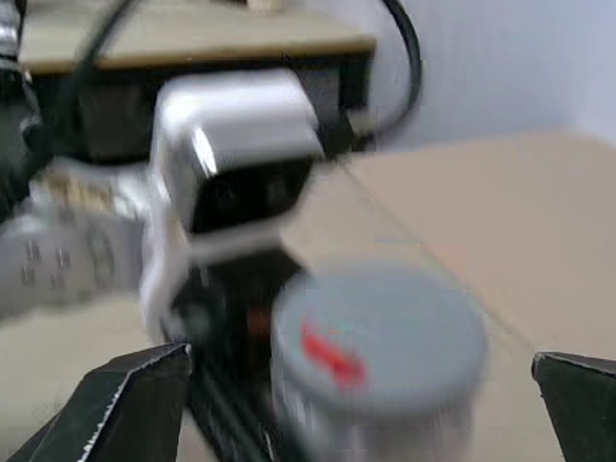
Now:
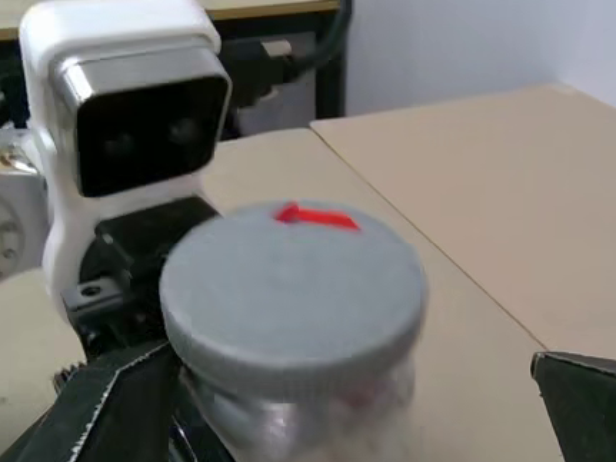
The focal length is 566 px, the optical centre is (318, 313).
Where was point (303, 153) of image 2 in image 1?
[334, 187]
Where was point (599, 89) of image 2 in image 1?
out of view
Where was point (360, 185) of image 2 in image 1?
[388, 218]
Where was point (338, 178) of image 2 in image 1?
[367, 211]
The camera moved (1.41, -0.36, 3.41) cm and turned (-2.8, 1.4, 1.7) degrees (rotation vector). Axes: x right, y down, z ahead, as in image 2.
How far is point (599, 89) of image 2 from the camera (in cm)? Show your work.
Same point in image 1: out of view, so can't triangulate
Estimated depth ≈ 75.2 cm
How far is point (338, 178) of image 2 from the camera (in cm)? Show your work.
Same point in image 1: (367, 211)
Lens distortion: small
Corrected for the turn = (367, 211) rotated by (2.8, -1.4, -1.7) degrees = (350, 181)
Shift in x = 350 − 338 = 12 px
Pixels from centre = 350 − 318 = 32 px
Depth = (focal length × move right − pixels from centre × move ahead) / shift = (566 × 1.41 − 32 × 3.41) / 12 = (798.06 − 109.12) / 12 = 688.94 / 12 = 57.4 cm
